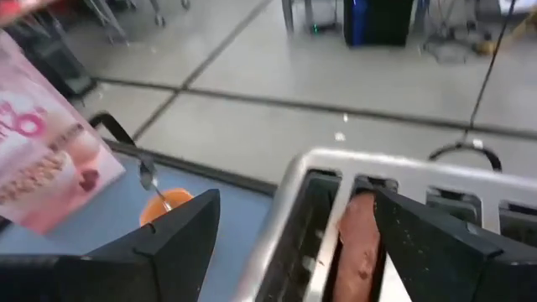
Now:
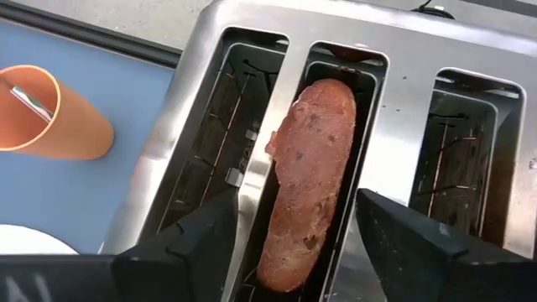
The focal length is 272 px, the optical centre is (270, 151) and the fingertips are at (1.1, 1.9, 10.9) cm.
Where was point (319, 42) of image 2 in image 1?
[359, 173]
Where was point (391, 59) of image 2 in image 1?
[400, 181]
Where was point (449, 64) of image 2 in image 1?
[431, 182]
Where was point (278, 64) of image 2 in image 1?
[336, 187]
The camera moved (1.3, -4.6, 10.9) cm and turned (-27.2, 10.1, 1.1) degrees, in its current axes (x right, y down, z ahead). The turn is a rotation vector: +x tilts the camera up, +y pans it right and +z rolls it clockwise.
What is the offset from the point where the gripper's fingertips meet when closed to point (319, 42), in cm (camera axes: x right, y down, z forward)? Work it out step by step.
Match in image 1: (359, 173)
Lens distortion: small
Corrected for the turn = (359, 173) rotated by (27.2, -10.1, -1.1) degrees = (311, 38)
Parallax in x = 311 − 319 = -8 px, too small to triangulate
Depth by eye ≈ 13.2 cm
Right of the camera = (x − centre x) × depth / focal length = (319 − 270) × 13.2 / 272 = 2.4 cm
Down from the camera = (y − centre y) × depth / focal length = (42 − 151) × 13.2 / 272 = -5.3 cm
Offset = (right, down, depth) − fingertips = (2.4, -5.3, 13.2) − (1.1, 1.9, 10.9) = (1.3, -7.2, 2.3) cm
Between the fingers? no
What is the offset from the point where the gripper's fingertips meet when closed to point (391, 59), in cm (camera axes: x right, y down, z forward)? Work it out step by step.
Match in image 1: (400, 181)
Lens distortion: small
Corrected for the turn = (400, 181) rotated by (27.2, -10.1, -1.1) degrees = (350, 47)
Parallax in x = 350 − 391 = -41 px
Pixels from centre = 350 − 270 = 80 px
Depth = (focal length × move right − pixels from centre × move ahead) / parallax = (272 × 1.3 − 80 × 10.9) / (-41) = (353.6 − 872) / (-41) = -518.4 / (-41) = 12.6 cm
Right of the camera = (x − centre x) × depth / focal length = (391 − 270) × 12.6 / 272 = 5.6 cm
Down from the camera = (y − centre y) × depth / focal length = (59 − 151) × 12.6 / 272 = -4.3 cm
Offset = (right, down, depth) − fingertips = (5.6, -4.3, 12.6) − (1.1, 1.9, 10.9) = (4.5, -6.2, 1.7) cm
Between the fingers? no
